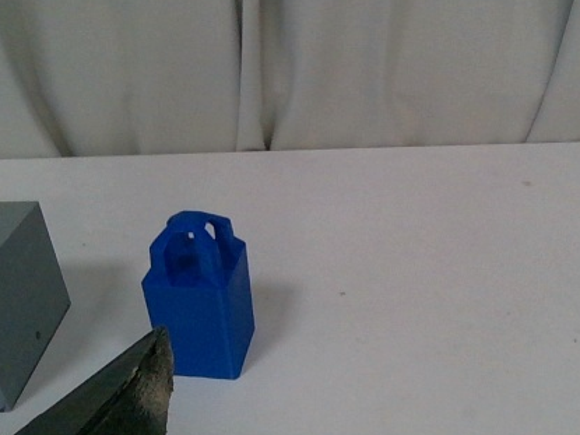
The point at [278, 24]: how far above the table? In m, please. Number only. 0.138
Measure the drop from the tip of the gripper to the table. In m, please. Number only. 0.177
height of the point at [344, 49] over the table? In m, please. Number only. 0.115
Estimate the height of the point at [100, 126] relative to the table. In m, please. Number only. 0.035
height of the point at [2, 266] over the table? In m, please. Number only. 0.076
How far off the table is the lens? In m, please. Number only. 0.247
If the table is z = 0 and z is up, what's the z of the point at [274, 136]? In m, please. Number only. 0.017
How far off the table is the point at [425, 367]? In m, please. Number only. 0.000
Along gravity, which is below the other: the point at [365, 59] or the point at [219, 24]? point at [365, 59]
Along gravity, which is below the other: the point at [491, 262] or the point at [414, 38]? point at [491, 262]
